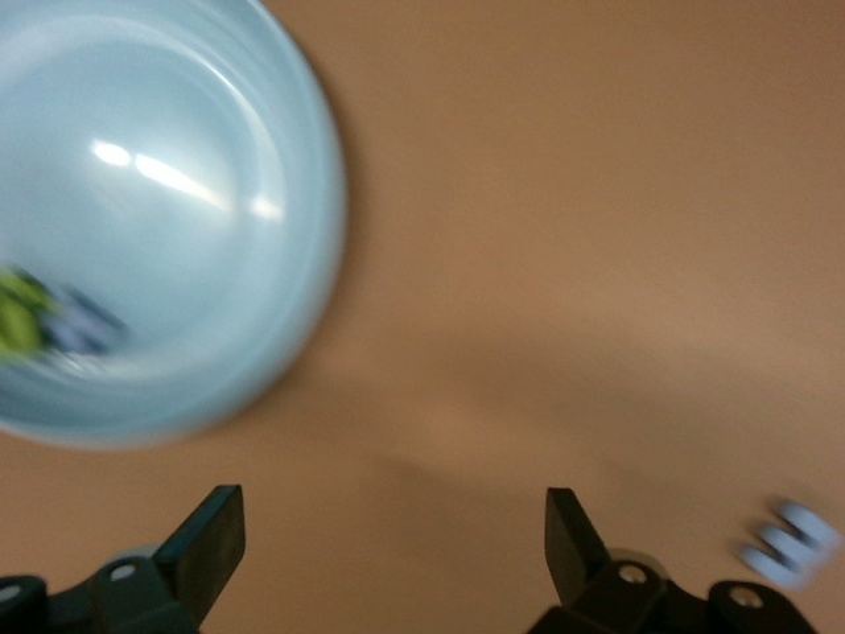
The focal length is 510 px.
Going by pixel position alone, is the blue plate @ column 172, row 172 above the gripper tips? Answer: Yes.
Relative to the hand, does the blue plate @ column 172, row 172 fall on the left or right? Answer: Pretty sure it's left.
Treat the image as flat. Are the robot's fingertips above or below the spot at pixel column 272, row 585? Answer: In the image, the robot's fingertips are above the spot at pixel column 272, row 585.
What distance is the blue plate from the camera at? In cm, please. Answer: Around 21.6 cm.
